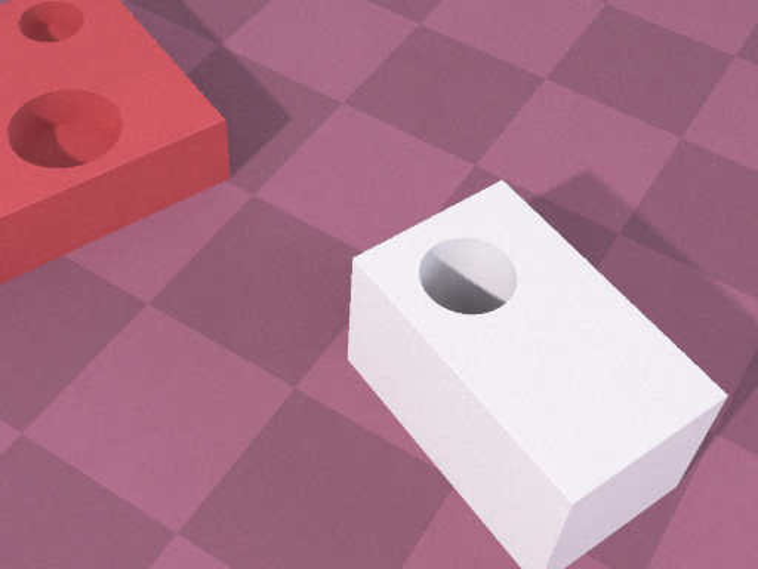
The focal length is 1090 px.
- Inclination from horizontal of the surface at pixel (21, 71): 0 degrees
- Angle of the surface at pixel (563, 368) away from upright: 90 degrees
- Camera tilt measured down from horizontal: 52 degrees
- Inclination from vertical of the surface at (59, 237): 0 degrees
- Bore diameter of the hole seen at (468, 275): 23 mm
